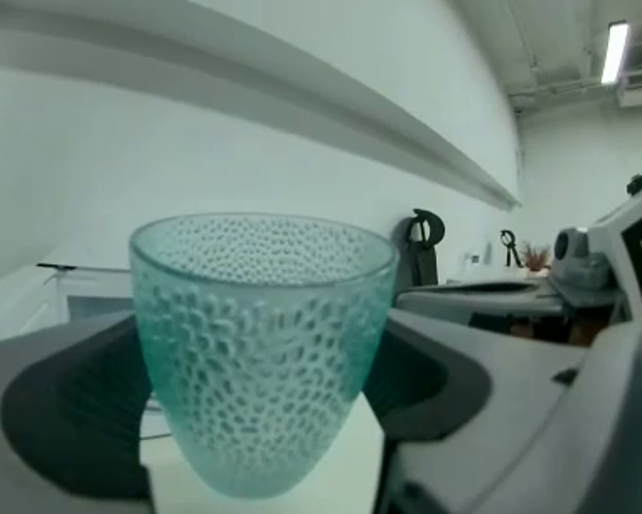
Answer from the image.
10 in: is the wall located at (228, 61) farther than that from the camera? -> yes
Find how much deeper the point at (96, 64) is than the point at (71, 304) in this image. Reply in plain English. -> It's 3.7 in farther away.
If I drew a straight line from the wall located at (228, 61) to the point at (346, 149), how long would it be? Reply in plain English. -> roughly 18.6 in
